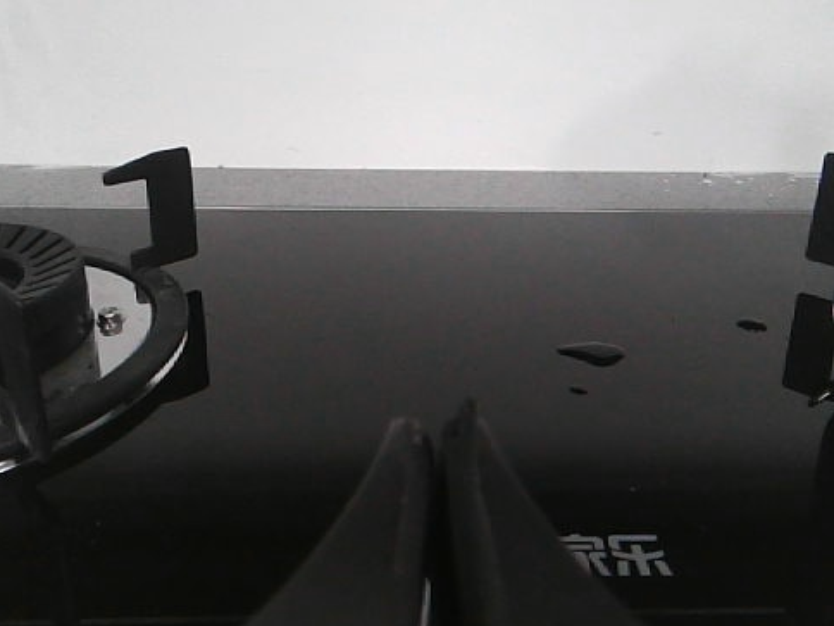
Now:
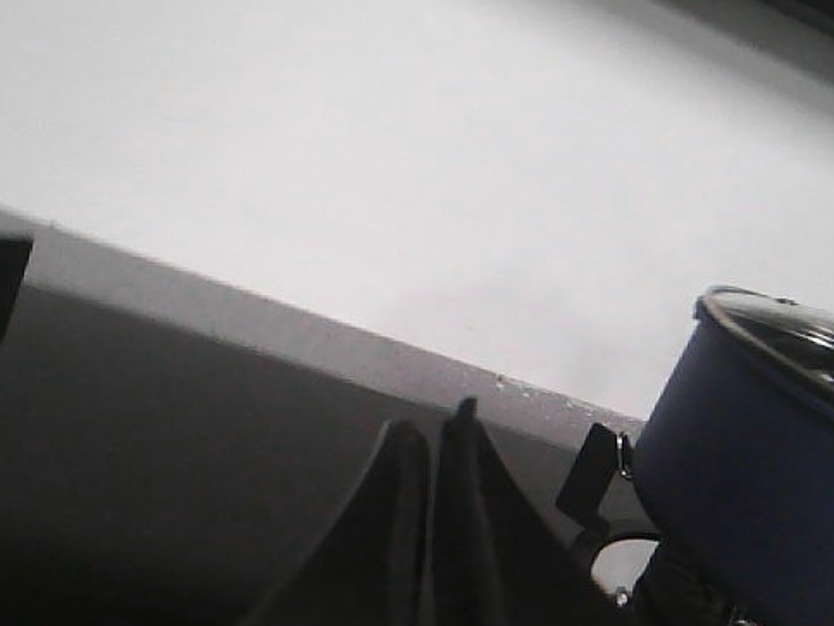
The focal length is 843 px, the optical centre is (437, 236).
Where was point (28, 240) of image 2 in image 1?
[184, 148]
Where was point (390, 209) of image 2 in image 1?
[530, 35]
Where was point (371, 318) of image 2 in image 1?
[548, 156]
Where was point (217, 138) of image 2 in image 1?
[336, 23]
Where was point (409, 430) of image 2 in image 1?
on the gripper
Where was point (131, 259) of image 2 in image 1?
[300, 171]
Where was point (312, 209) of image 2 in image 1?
[452, 63]
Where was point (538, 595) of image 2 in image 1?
on the gripper
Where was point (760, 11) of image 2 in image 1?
out of view
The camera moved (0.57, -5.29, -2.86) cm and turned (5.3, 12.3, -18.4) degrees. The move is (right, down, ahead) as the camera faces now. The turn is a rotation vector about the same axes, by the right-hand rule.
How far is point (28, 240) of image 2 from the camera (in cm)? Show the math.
Same point in image 1: (184, 148)
Lens distortion: small
Without the rotation = (184, 148) rotated by (-5.3, -12.3, 18.4) degrees = (10, 109)
Shift in y = 109 − 240 = -131 px
Pixels from centre = 109 − 236 = -127 px
Depth = (focal length × move down − pixels from centre × move ahead) / shift = (843 × (-5.29) − (-127) × (-2.86)) / (-131) = (-4459.47 − 363.22) / (-131) = -4822.69 / (-131) = 36.8 cm
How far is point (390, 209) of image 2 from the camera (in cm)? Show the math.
Same point in image 1: (530, 35)
Lens distortion: small
Without the rotation = (530, 35) rotated by (-5.3, -12.3, 18.4) degrees = (396, 126)
Shift in y = 126 − 209 = -83 px
Pixels from centre = 126 − 236 = -110 px
Depth = (focal length × move down − pixels from centre × move ahead) / shift = (843 × (-5.29) − (-110) × (-2.86)) / (-83) = (-4459.47 − 314.6) / (-83) = -4774.07 / (-83) = 57.5 cm
